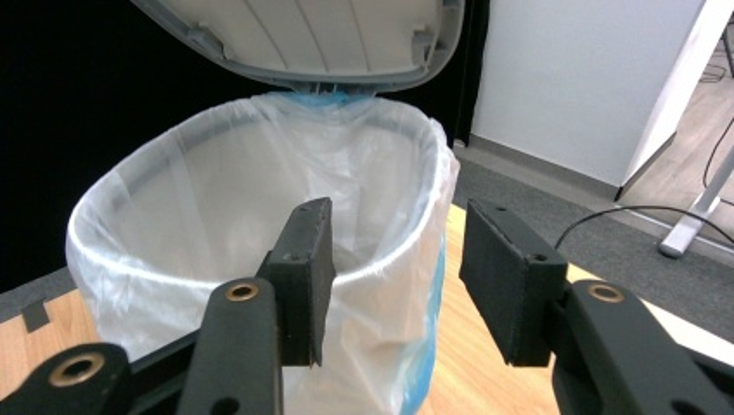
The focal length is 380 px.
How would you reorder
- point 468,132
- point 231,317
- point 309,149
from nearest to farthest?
point 231,317, point 309,149, point 468,132

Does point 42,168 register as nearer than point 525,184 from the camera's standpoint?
Yes

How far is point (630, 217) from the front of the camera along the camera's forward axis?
1525 millimetres

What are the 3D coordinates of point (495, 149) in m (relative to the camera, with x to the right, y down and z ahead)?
(0.666, -0.296, 1.934)

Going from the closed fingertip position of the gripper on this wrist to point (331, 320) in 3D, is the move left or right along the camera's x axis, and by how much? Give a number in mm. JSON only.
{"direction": "left", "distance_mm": 22}

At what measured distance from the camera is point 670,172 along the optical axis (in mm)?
1766

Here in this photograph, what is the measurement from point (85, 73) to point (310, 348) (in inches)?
48.04

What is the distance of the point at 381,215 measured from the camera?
0.30 m

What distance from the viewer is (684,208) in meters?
1.54

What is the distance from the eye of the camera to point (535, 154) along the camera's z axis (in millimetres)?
1799

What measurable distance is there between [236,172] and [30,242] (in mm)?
1186

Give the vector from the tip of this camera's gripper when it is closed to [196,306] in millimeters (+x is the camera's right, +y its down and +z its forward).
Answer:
(-75, 32, 33)

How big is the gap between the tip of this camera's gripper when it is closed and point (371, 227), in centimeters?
19.7

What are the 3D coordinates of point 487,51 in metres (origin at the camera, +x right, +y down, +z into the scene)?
(0.555, -0.718, 1.722)

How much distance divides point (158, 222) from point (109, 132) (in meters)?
1.06

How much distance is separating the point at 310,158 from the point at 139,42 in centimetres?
99.9

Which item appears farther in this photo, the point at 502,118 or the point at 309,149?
the point at 502,118

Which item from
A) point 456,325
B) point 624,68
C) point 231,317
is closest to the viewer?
point 231,317

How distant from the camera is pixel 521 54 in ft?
5.32

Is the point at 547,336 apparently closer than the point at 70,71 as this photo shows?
Yes

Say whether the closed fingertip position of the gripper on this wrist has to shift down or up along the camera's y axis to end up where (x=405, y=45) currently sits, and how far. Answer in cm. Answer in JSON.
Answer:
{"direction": "up", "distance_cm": 10.8}

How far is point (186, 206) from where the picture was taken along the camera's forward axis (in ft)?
0.88

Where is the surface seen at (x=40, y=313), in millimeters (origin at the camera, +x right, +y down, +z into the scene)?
(-379, 125, 435)

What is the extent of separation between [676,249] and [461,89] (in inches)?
37.21

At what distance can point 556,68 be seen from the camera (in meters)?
1.55

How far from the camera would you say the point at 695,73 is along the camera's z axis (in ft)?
5.29

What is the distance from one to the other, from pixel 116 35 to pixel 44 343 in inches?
35.01
